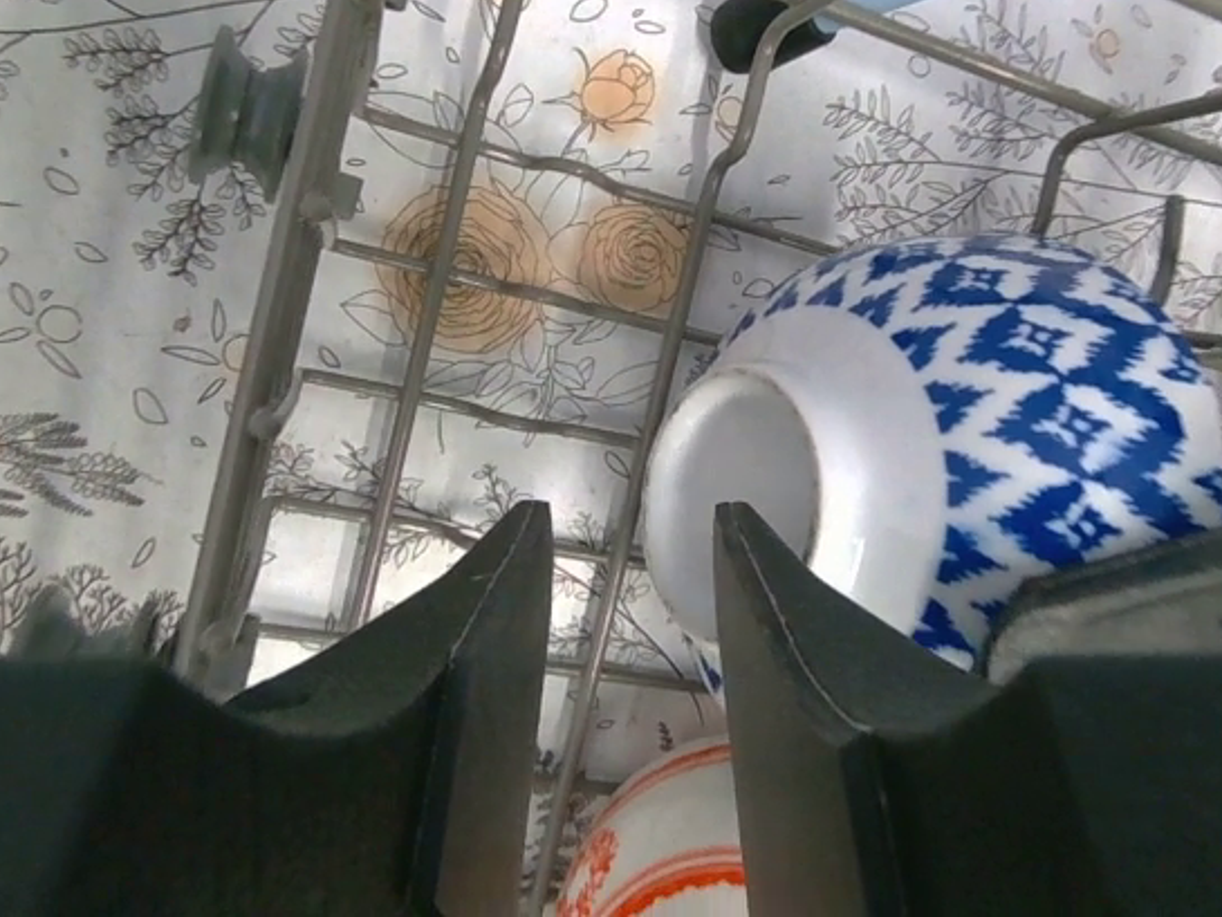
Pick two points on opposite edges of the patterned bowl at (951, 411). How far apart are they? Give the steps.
Real span: about 9.7 cm
Opposite edges: (659, 592), (1165, 316)
Span in the image = sqrt((1165 - 659)^2 + (592 - 316)^2) = 576 px
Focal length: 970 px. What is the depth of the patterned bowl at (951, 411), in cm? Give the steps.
Distance = focal length * real span / span in the image = 970 * 9.7 / 576 = 16.3 cm
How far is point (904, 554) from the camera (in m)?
0.149
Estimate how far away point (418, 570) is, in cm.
22.6
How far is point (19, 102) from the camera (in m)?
0.193
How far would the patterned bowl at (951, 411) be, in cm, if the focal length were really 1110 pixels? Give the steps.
Distance = focal length * real span / span in the image = 1110 * 9.7 / 576 = 18.7 cm
